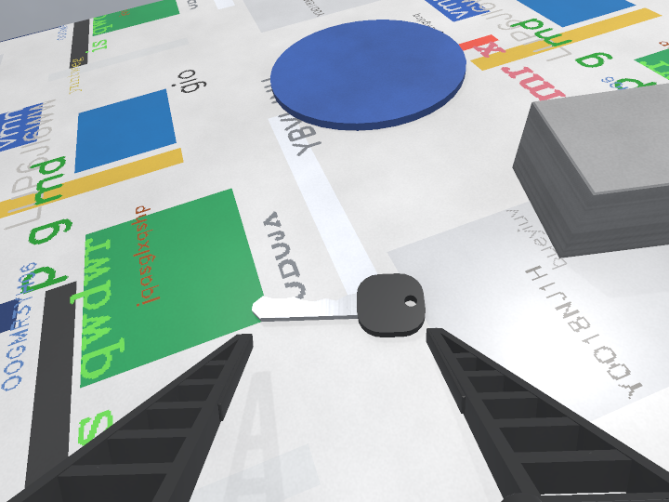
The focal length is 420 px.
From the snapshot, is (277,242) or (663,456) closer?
(663,456)

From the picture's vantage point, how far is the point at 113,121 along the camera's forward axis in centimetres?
21.7

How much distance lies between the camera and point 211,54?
25.1 cm

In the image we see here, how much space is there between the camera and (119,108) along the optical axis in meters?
0.224

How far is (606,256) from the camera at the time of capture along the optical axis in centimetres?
13.6

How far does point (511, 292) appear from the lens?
131 mm

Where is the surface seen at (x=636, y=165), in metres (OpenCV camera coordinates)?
(0.086, -0.024, 0.118)

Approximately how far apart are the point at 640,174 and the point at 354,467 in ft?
0.366

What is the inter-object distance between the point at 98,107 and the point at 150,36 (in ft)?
0.263

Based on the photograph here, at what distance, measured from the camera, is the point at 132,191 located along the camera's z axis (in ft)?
0.594

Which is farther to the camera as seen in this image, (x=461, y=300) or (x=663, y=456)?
(x=461, y=300)

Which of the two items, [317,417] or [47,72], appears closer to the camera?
[317,417]

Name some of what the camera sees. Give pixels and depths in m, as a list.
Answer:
- key [365,306]: 0.130 m
- coaster [368,74]: 0.211 m
- block [598,169]: 0.119 m

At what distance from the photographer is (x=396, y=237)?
0.150 metres

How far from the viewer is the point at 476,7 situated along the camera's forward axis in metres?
0.252

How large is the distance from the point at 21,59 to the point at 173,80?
124 millimetres

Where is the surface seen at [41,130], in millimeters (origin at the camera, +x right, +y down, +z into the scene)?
(-154, -63, 219)

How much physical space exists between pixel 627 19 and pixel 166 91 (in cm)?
25.5
